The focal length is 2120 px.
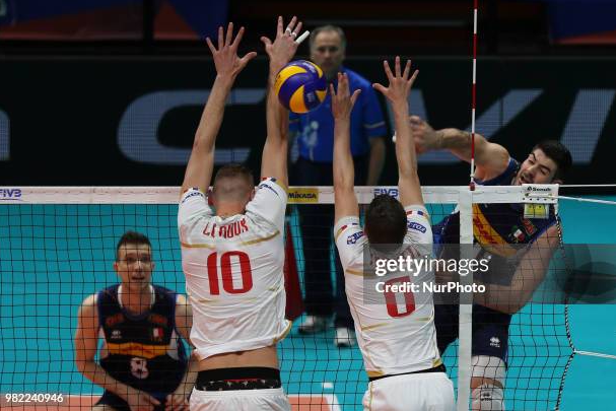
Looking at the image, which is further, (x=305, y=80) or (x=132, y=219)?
(x=132, y=219)

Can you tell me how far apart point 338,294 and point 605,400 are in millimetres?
3726

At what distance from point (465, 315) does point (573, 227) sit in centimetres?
1483

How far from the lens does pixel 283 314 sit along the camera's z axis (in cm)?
1323

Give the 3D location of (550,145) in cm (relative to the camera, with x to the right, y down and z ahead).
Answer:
(179, -44, 1571)

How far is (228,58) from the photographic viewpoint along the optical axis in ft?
45.5

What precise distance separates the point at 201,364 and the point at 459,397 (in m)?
2.42

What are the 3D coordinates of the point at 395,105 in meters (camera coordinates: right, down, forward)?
(0.57, -0.66, 13.89)

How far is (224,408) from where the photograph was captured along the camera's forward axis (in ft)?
41.1

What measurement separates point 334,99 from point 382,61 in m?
17.9

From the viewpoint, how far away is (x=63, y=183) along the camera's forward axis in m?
32.7

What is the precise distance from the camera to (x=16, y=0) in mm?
34748

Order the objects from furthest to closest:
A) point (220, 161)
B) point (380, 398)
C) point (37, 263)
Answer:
point (220, 161) > point (37, 263) > point (380, 398)

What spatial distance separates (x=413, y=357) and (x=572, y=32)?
2351 cm

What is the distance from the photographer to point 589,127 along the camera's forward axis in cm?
3259

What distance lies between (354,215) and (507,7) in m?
25.3

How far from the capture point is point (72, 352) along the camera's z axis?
20.1m

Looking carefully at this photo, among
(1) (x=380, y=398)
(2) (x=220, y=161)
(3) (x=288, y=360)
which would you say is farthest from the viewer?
(2) (x=220, y=161)

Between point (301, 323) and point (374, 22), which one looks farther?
point (374, 22)

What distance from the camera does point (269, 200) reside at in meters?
13.1

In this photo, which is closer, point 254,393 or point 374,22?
point 254,393

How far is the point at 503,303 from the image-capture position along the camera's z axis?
50.3 ft

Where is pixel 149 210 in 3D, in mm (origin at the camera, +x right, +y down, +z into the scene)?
(-2162, 69, 28999)
